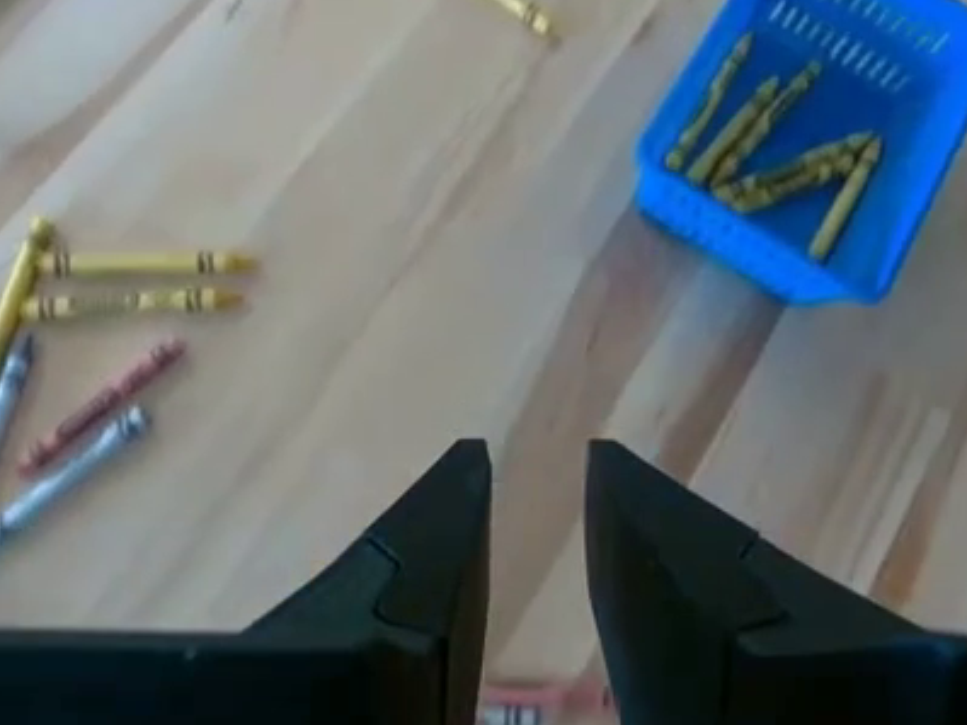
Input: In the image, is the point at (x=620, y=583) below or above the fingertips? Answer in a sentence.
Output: In the image, the point at (x=620, y=583) is below the fingertips.
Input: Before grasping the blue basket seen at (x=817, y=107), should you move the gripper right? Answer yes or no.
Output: yes
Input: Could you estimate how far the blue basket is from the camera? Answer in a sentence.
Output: In this image, the depth of the blue basket is roughly 38.9cm.
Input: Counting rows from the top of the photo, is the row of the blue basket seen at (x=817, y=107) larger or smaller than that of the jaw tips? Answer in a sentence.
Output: The row number is smaller for the blue basket seen at (x=817, y=107).
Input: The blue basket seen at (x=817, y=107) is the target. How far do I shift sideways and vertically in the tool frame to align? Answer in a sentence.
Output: Aligning the claw with the blue basket seen at (x=817, y=107) in the gripper's frame takes 16.2cm right and 3.3cm up.
